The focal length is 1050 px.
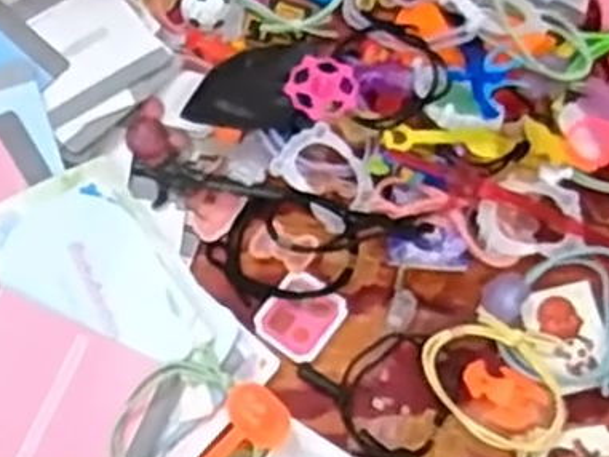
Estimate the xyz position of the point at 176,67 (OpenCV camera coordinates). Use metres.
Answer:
(-0.054, -0.068, 0.440)

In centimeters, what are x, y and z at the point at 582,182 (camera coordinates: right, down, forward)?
(11.1, -1.9, 44.7)

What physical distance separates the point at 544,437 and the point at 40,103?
233 mm

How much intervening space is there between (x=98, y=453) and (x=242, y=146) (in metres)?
0.142

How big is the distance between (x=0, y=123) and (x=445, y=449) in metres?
0.214

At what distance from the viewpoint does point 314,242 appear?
1.404 ft

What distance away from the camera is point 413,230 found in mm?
430

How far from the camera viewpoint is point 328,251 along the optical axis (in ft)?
1.403

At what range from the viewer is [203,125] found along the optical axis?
436 mm

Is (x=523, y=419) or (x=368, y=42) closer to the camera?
(x=523, y=419)

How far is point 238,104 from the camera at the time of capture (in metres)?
0.440

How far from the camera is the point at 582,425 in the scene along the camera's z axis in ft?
1.379

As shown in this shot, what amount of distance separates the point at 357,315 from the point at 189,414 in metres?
0.080

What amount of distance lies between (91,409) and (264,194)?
11.1 cm

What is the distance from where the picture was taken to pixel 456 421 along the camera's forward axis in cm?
40.9

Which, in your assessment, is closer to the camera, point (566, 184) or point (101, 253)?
point (101, 253)

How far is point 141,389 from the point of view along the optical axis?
38.8 cm

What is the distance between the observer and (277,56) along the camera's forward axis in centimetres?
45.1

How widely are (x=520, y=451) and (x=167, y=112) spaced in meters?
0.190

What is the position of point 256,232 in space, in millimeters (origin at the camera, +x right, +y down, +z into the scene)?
(-20, 2, 430)
